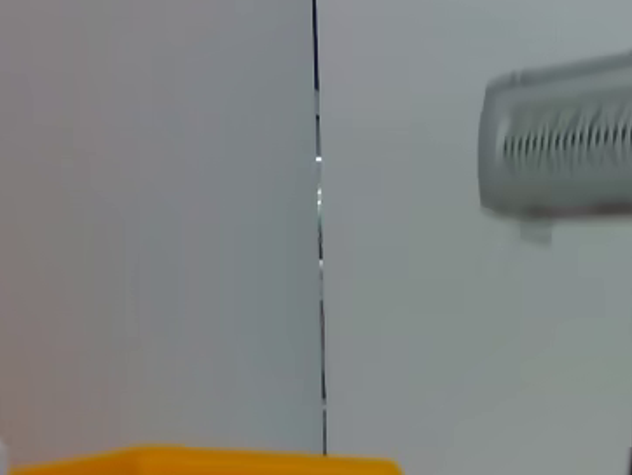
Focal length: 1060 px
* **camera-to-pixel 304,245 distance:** 0.92 m
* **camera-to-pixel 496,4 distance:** 0.87 m
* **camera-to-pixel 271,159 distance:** 0.89 m
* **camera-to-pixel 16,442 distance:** 0.65 m
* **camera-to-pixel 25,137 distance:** 0.67 m
